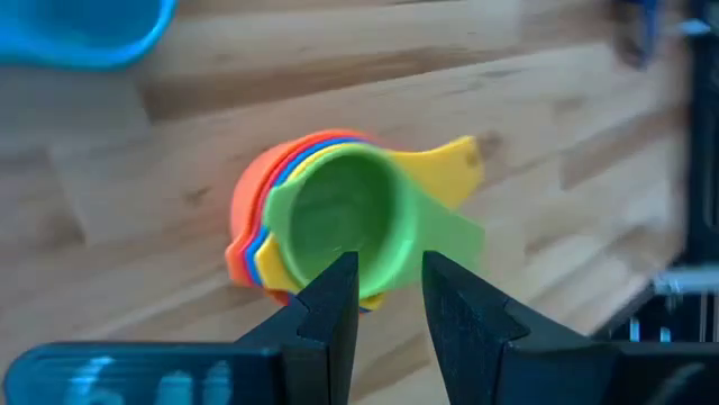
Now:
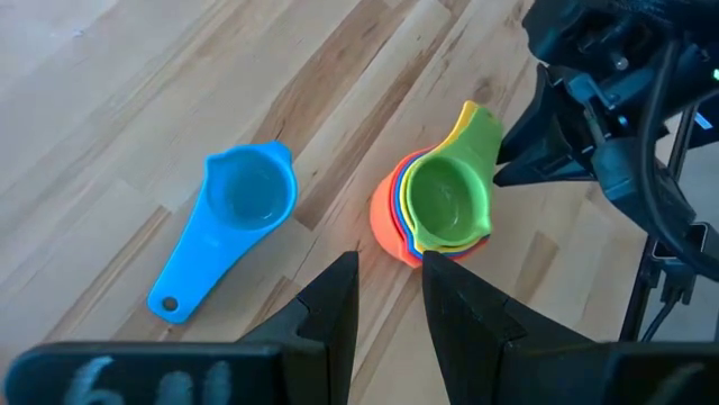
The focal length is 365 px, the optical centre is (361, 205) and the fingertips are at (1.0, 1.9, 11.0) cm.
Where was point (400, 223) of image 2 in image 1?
[261, 210]
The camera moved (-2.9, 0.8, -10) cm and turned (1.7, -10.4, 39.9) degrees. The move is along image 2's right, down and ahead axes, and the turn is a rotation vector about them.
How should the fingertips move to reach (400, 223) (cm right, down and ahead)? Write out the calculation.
In image 1: (261, 210)
Lens distortion: small
Corrected for the turn = (261, 210) rotated by (-1.7, 10.4, -39.9) degrees = (353, 259)
Disparity in x = 353 - 400 = -47 px
Pixels from centre = 353 - 361 = -8 px
Depth = (focal length * move right - pixels from centre * move ahead) / disparity = (365 * (-2.9) - (-8) * (-10)) / (-47) = (-1058.5 - 80) / (-47) = -1138.5 / (-47) = 24.2 cm
Right of the camera = (x - centre x) * depth / focal length = (400 - 361) * 24.2 / 365 = 2.6 cm
Down from the camera = (y - centre y) * depth / focal length = (223 - 205) * 24.2 / 365 = 1.2 cm
From the fingertips = (right, down, depth) - fingertips = (2.6, 1.2, 24.2) - (1.0, 1.9, 11.0) = (1.6, -0.7, 13.2) cm
Is that point where the fingertips would close? no
